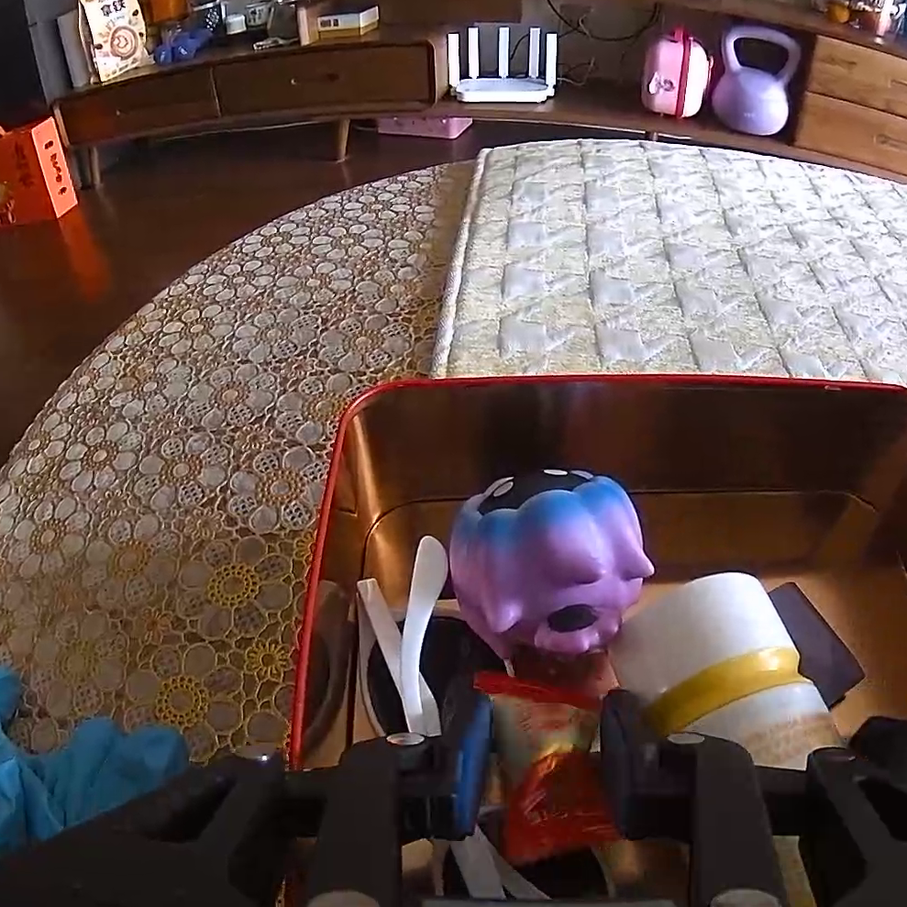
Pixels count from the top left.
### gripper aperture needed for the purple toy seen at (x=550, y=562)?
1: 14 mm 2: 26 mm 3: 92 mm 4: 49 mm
4

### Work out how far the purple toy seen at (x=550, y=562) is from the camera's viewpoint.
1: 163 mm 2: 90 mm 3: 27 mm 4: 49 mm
1

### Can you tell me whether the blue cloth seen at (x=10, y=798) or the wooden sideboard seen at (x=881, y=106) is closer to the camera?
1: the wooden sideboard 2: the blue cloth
2

